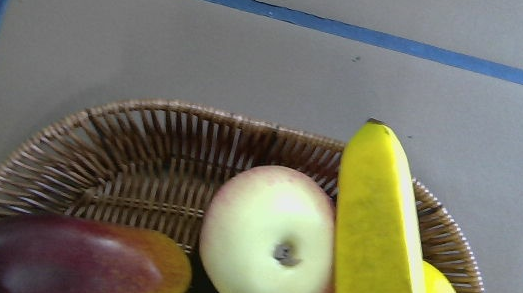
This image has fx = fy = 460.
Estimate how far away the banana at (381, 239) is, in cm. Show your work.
Physical span ≈ 3.9 cm
Edges: (336, 243), (419, 237)
Span in the image = √((419 − 336)² + (243 − 237)²) = 83 px
Depth = focal length × physical span / span in the image = 460 × 3.9 / 83 = 21.6 cm
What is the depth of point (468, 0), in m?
0.32
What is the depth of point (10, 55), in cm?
31.3
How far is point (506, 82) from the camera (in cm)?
32.1
